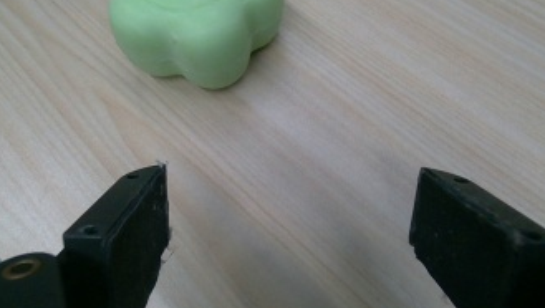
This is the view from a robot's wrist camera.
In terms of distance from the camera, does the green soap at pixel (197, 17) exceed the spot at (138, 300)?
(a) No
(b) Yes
(b)
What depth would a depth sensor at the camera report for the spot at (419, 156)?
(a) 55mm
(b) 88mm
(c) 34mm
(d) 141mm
(d)
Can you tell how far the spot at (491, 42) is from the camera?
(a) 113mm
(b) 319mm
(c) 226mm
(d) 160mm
(d)
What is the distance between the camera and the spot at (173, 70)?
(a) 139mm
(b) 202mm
(a)
